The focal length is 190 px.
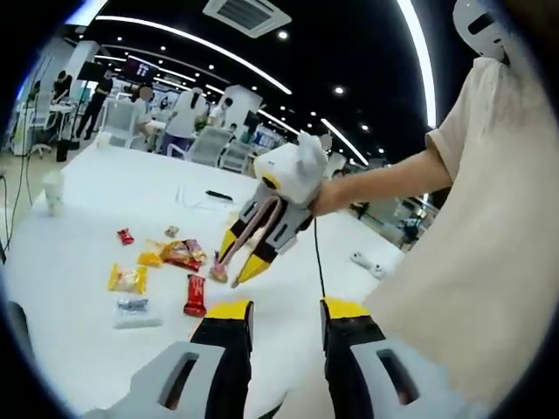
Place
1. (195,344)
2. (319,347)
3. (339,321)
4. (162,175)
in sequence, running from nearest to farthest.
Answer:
(195,344) < (339,321) < (319,347) < (162,175)

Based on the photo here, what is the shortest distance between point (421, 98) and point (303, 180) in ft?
11.391

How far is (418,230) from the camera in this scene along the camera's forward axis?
4.184 metres

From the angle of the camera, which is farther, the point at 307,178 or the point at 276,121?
the point at 276,121

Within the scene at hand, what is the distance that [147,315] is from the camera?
0.177m

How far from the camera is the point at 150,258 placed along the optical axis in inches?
10.73

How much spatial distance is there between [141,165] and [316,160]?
81.9 cm

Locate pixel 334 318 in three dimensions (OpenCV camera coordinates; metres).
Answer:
(0.026, 0.054, 0.082)

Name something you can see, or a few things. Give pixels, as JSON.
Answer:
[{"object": "white table", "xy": [78, 262]}]

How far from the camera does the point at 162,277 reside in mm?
268

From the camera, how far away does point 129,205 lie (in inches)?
14.75

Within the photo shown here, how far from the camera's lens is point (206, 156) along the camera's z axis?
1.804 meters

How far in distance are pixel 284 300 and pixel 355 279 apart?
0.362 metres

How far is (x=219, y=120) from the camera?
3.706 metres

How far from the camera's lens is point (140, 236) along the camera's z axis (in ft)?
1.031

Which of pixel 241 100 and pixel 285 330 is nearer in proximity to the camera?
pixel 285 330

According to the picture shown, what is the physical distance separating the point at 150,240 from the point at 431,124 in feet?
10.580

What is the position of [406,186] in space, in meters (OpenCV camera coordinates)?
(0.215, -0.048, 0.269)
